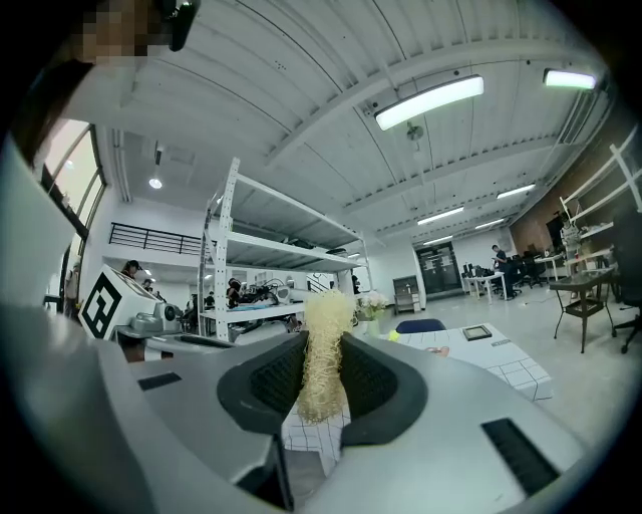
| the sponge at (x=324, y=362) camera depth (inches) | 3.8 |
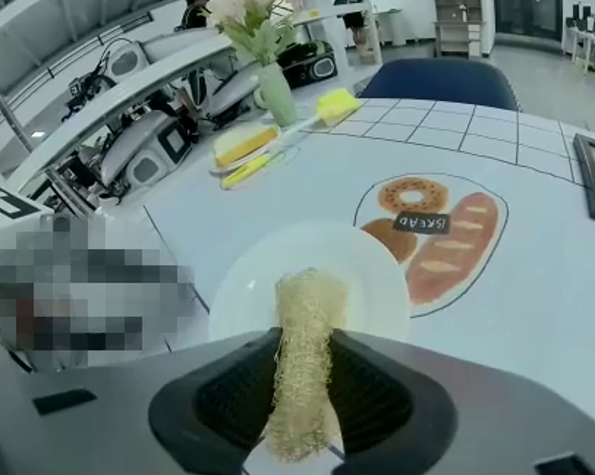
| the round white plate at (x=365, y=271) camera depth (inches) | 6.3 |
